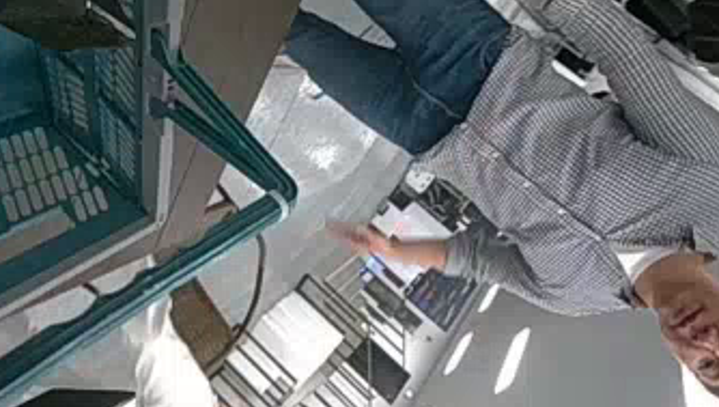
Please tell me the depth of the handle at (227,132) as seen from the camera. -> 27.1 cm
